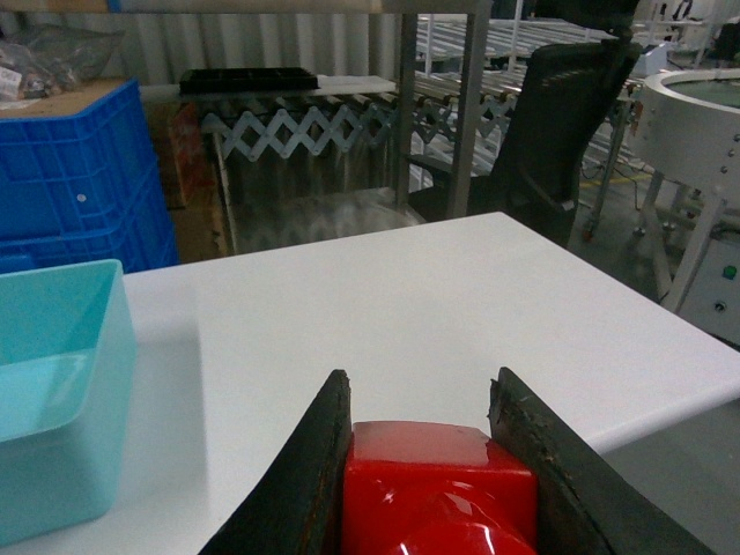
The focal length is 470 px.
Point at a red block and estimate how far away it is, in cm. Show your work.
Position in the image: (439, 491)
Endpoints: (343, 487), (537, 487)
Span in pixels = 537 - 343 = 194 px
True span ≈ 3.2 cm
Depth = focal length · true span / span in pixels = 470 · 3.2 / 194 = 7.8 cm
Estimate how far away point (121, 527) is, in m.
0.34
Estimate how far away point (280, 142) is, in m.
1.61
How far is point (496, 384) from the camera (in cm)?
10.2
